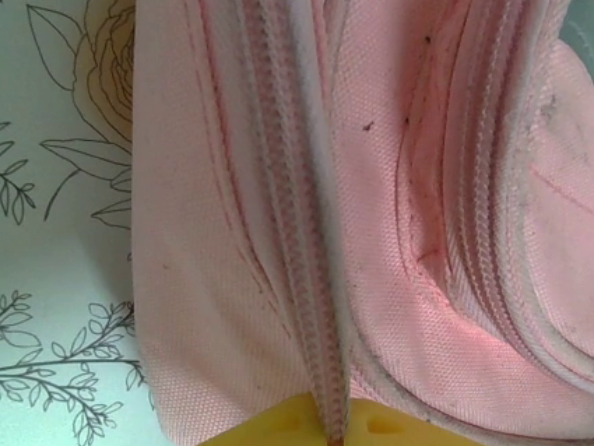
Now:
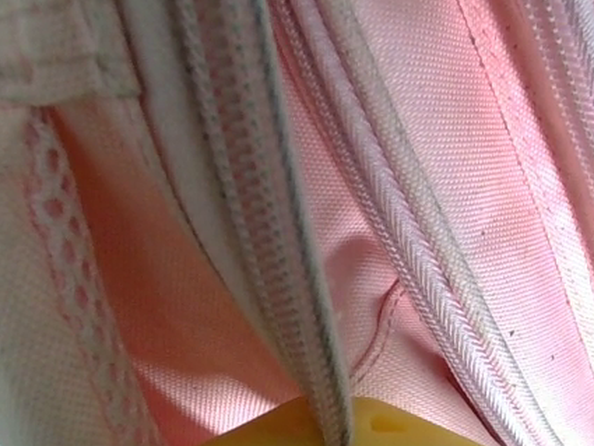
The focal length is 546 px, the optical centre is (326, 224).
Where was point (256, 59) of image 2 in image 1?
moved
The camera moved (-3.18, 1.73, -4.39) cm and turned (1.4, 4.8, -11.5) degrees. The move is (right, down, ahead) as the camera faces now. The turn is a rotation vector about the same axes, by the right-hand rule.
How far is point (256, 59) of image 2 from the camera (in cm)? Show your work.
Match in image 1: it moved, so can't triangulate
Depth by eye ≈ 7.2 cm
